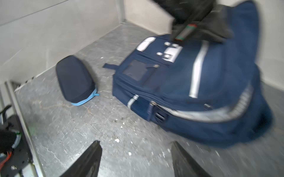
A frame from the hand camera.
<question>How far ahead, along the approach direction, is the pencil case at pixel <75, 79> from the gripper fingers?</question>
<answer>29.3 cm.</answer>
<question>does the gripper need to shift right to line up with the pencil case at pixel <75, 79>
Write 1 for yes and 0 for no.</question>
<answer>0</answer>
